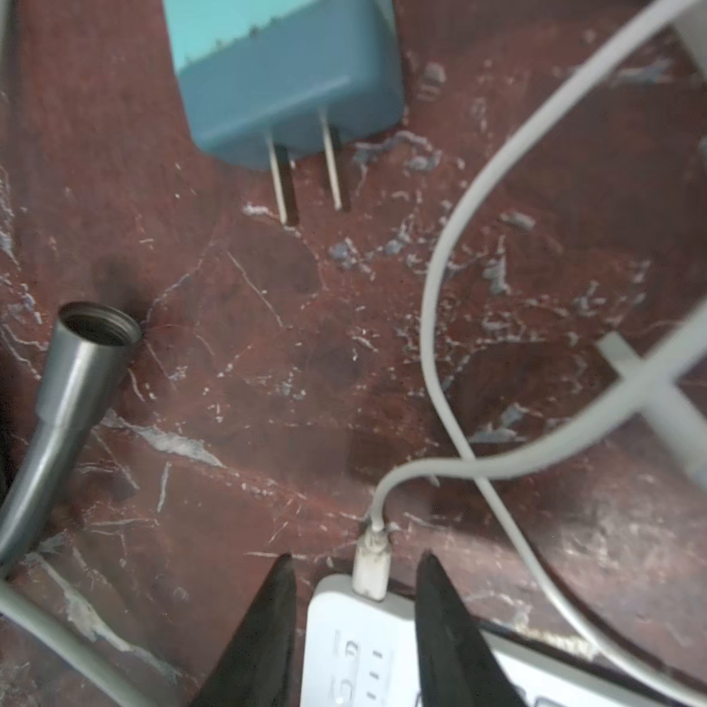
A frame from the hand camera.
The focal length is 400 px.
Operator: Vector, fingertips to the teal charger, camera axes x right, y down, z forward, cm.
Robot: (-1.2, -9.5, -2.4)
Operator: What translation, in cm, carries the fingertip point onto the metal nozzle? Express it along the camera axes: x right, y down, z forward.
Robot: (-8.8, -3.1, 2.7)
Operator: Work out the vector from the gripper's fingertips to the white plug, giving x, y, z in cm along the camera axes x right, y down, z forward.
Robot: (0.4, 0.7, 1.8)
